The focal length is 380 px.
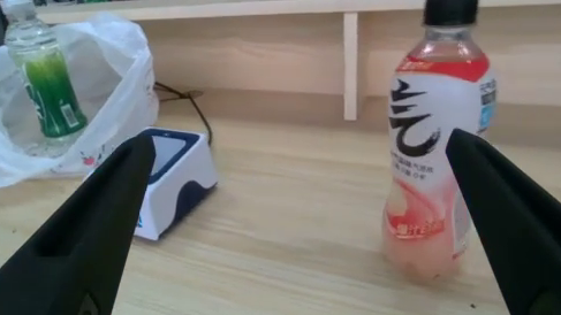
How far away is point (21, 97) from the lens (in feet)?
1.982

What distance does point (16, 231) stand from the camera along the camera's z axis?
41.2 centimetres

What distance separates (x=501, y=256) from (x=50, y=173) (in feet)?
1.722

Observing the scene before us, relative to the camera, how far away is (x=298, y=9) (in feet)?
1.654

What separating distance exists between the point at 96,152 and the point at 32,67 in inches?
6.64

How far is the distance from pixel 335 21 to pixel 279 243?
15.08 inches

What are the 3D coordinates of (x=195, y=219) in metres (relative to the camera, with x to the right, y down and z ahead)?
(-0.092, 0.066, 0.402)

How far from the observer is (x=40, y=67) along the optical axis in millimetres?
532

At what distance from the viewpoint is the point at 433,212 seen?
0.270 meters

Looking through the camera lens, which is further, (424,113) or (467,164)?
(424,113)

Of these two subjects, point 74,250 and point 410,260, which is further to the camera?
point 410,260

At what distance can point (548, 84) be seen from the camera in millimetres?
520

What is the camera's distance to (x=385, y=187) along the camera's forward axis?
0.412m

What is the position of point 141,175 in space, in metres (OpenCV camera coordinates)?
(-0.041, 0.005, 0.108)

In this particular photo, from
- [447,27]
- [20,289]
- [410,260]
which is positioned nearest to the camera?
[20,289]

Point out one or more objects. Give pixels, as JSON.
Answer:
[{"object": "pink bottle", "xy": [438, 140]}]

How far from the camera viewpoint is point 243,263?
0.342 m

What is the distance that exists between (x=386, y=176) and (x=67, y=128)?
482mm
